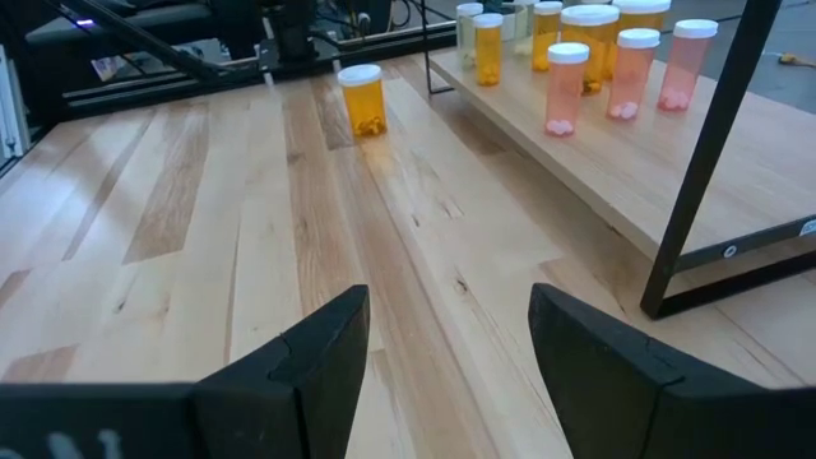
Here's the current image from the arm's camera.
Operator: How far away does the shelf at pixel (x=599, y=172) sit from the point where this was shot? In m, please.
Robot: 0.269 m
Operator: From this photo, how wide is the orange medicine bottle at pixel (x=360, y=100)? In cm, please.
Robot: 4.0 cm
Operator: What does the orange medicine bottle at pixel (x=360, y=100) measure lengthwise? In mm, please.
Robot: 74 mm
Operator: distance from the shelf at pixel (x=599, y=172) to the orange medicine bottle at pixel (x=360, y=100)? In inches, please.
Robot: 10.3 in
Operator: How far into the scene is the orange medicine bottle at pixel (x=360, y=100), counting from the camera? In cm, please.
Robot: 43.4 cm
